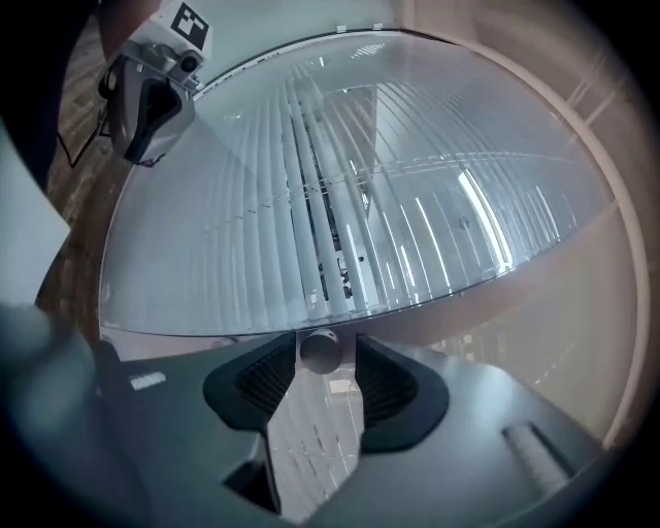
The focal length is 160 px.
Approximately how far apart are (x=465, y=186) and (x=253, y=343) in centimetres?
24.2

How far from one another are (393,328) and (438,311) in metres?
0.038

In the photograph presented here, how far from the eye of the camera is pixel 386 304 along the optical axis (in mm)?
122

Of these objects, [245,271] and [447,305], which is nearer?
[447,305]

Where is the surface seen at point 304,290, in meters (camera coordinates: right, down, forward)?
(-0.021, 0.027, 0.136)

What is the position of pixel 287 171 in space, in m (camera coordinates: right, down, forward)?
(-0.045, -0.097, 0.155)

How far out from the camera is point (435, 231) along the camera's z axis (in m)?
0.127

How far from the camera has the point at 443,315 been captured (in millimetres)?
98

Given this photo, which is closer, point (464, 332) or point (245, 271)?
point (464, 332)

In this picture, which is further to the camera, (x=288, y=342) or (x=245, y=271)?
(x=245, y=271)

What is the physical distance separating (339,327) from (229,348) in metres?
0.080

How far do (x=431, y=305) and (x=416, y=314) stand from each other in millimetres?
14

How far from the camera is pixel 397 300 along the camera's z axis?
0.117m

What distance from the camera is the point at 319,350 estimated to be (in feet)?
0.338

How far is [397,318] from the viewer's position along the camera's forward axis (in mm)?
105

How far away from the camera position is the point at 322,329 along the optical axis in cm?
12.1

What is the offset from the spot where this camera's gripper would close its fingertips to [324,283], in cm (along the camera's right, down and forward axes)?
(0.4, -3.3, 2.9)

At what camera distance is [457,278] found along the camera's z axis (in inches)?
4.39

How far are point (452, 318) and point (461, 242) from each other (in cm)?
7.2

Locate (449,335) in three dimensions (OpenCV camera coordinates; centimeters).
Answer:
(9.0, 5.7, 9.2)

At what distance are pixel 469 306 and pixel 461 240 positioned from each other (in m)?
0.063

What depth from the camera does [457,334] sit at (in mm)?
90

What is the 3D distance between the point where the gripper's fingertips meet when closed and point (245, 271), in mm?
100

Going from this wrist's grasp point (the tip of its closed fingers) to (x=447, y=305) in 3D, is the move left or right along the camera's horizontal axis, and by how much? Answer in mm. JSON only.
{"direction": "right", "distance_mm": 98}
